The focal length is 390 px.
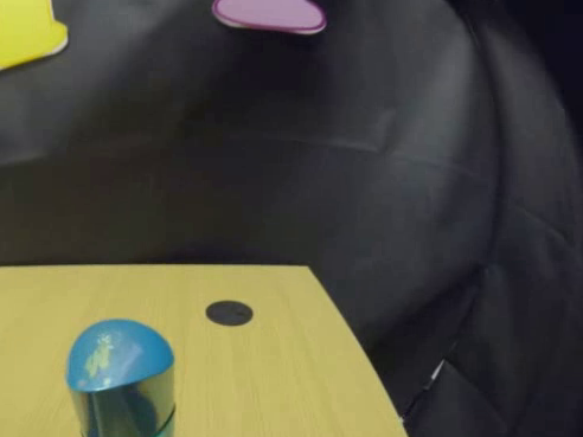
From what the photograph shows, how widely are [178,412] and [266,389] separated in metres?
0.087

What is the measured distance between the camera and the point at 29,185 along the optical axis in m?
0.479

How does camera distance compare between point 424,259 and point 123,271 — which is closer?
point 123,271

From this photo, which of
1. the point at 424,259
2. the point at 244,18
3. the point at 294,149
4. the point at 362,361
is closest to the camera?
the point at 362,361

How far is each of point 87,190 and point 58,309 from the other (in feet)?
0.717

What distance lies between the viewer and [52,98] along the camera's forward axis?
452 mm

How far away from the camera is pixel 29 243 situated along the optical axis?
0.506m

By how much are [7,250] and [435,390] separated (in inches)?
39.19

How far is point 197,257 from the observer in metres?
0.578

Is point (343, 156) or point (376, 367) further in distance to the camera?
point (376, 367)

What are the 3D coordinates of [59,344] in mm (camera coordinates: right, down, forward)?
(-246, 151, 324)

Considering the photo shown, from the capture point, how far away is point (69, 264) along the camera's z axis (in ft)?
1.750

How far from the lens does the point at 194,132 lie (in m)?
0.517

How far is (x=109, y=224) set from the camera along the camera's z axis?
53.0 centimetres

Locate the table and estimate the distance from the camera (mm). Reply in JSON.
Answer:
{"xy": [52, 313], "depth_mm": 382}

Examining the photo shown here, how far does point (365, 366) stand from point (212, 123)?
0.408 metres

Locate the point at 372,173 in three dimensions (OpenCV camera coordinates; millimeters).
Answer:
(135, -85, 599)

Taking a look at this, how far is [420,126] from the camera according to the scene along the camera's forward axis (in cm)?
59.8
